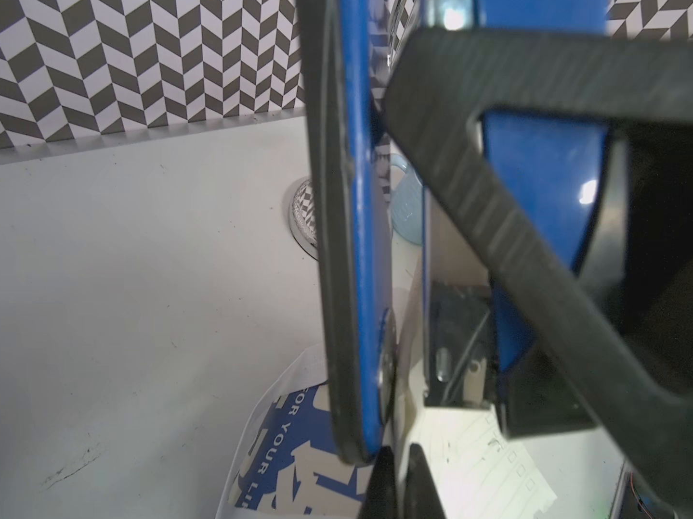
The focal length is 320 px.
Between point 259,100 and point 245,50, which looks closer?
point 245,50

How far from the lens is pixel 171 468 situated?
28.0cm

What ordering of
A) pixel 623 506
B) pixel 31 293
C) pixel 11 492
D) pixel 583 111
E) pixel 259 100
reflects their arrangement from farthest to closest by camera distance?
1. pixel 259 100
2. pixel 623 506
3. pixel 31 293
4. pixel 11 492
5. pixel 583 111

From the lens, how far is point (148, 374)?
1.028 ft

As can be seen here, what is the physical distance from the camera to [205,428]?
0.990ft

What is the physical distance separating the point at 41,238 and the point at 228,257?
166 mm

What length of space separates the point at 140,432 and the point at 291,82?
1.578 feet

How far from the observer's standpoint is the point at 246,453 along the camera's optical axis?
299mm

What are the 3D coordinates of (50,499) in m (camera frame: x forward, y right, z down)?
(0.254, -0.212, 0.162)

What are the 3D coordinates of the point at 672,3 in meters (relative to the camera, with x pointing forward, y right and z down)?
(0.356, 0.392, -0.293)

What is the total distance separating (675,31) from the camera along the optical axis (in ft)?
1.186

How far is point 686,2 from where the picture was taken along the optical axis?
348 mm

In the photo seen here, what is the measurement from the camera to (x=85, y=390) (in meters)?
0.295

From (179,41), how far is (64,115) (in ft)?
0.477

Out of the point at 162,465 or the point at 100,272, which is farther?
the point at 100,272

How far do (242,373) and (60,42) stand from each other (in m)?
0.347

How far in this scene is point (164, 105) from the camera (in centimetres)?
45.1
